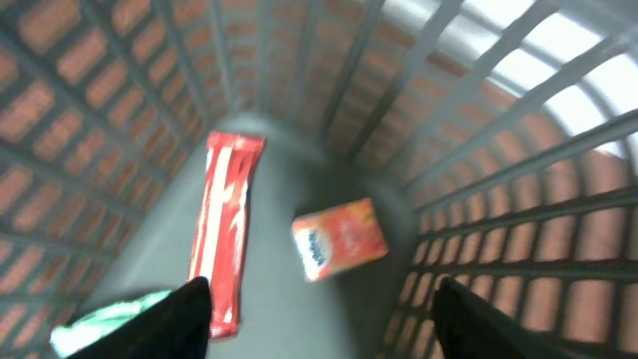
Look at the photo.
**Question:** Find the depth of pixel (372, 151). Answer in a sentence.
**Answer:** That's 297 millimeters.

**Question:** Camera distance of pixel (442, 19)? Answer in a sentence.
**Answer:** That's 170 millimeters.

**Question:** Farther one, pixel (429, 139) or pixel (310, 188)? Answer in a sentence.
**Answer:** Pixel (310, 188) is the more distant one.

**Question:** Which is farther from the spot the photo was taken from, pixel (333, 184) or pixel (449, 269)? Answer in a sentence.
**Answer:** Pixel (333, 184) is more distant.

